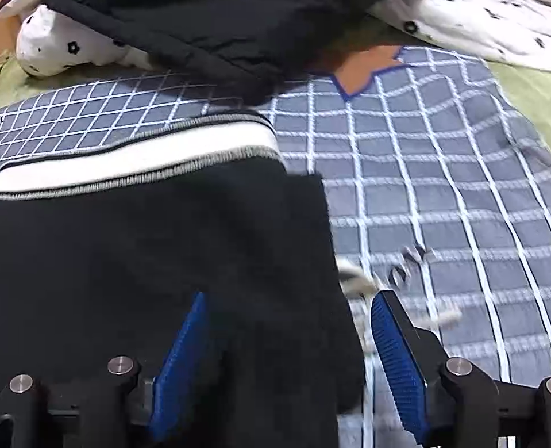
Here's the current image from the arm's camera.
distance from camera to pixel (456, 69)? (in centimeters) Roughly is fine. ~38 cm
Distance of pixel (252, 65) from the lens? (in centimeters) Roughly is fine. ~37 cm
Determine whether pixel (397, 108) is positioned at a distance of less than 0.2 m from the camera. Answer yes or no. no
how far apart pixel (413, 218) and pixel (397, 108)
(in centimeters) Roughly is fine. ~17 cm
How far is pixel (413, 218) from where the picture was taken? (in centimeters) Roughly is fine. ~27 cm
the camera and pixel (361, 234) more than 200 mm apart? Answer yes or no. yes
